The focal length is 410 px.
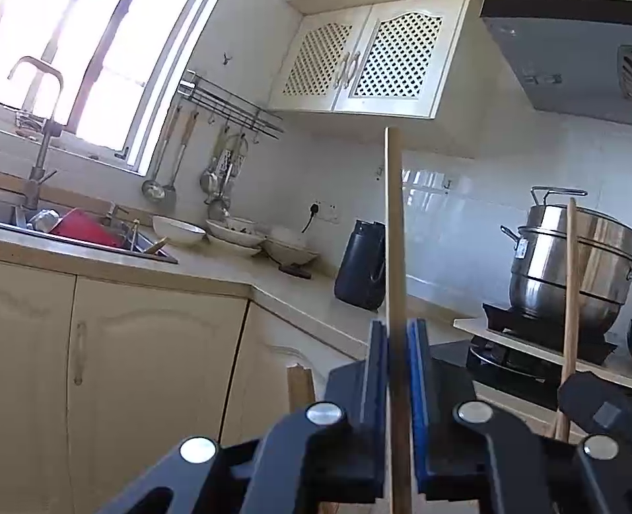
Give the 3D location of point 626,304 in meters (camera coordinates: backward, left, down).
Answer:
(-0.862, -0.827, 0.147)

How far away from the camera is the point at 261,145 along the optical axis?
155.1 cm

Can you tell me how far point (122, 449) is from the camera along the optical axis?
810 mm

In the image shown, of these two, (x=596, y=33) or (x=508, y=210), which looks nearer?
(x=596, y=33)

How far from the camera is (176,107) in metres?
1.272

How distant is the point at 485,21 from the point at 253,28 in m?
0.937

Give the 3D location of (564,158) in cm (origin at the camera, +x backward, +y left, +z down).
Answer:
(-103.1, -73.7, -29.3)

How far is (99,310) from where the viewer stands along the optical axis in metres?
0.719

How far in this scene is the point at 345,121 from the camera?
1.332m

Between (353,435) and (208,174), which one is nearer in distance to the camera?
(353,435)

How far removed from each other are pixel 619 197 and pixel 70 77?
1.731 meters

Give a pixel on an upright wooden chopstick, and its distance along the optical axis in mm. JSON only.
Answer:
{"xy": [393, 238], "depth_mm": 145}

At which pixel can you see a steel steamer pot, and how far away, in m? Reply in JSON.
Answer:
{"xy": [602, 264], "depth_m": 0.654}

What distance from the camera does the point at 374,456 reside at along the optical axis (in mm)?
74

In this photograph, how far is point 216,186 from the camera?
1.464 m

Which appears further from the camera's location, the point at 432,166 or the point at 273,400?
the point at 432,166

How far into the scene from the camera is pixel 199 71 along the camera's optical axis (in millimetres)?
1284

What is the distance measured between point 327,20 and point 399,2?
33.5 centimetres

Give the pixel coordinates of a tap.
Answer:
[41,156]
